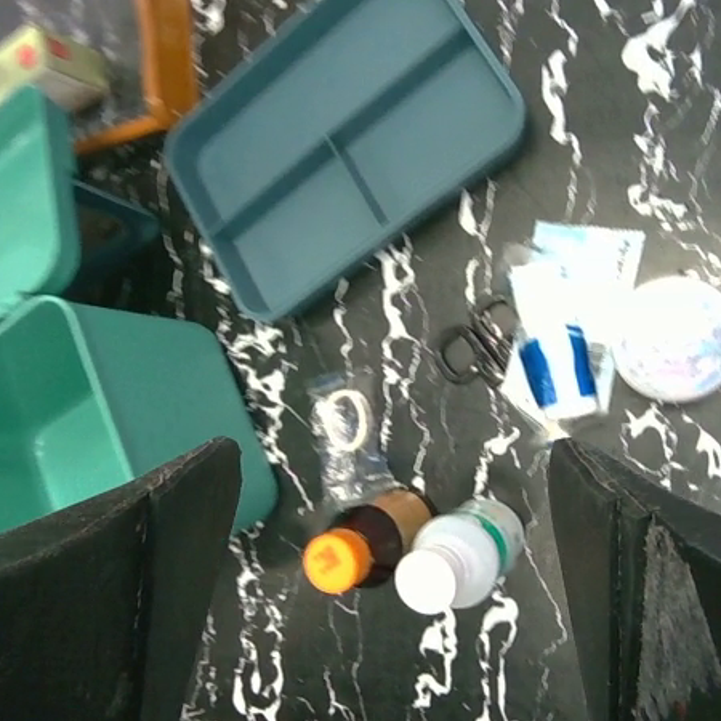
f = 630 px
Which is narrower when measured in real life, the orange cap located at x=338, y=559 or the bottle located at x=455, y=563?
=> The orange cap
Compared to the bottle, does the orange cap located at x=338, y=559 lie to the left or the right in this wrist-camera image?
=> Left
